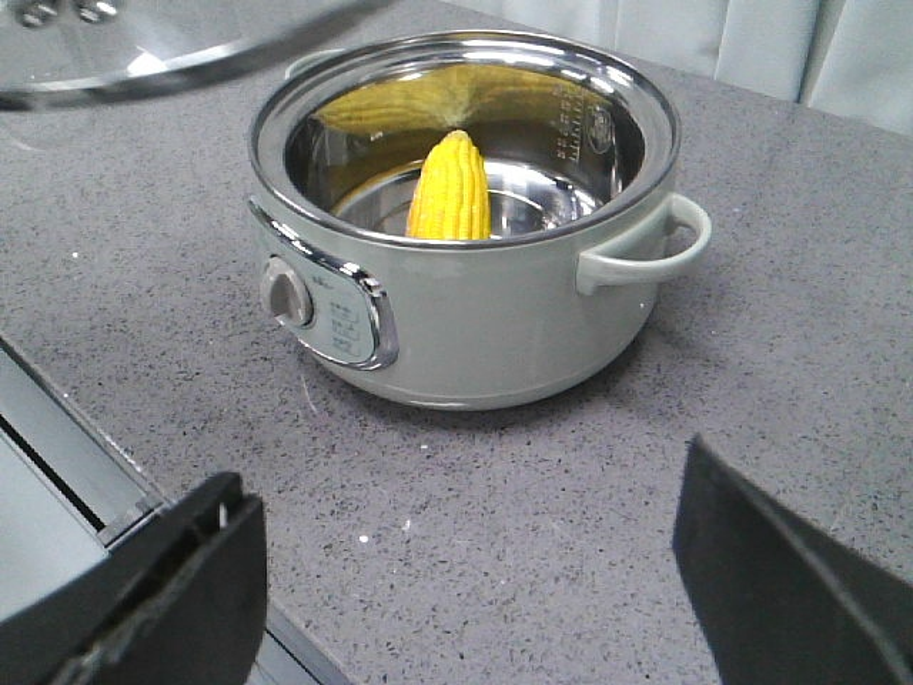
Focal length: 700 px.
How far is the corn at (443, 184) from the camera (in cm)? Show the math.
Real span ≈ 4.3 cm
Edge pixels: (418, 184), (487, 184)
Span in pixels = 487 - 418 = 69 px
Distance = focal length * real span / span in pixels = 700 * 4.3 / 69 = 43.6 cm
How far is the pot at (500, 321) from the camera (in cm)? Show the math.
Real span ≈ 21.6 cm
Edge pixels: (260, 248), (673, 192)
Span in pixels = sqrt((673 - 260)^2 + (248 - 192)^2) = 417 px
Distance = focal length * real span / span in pixels = 700 * 21.6 / 417 = 36.3 cm
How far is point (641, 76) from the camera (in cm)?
41.1
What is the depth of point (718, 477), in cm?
10.3
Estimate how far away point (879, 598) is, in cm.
7.3
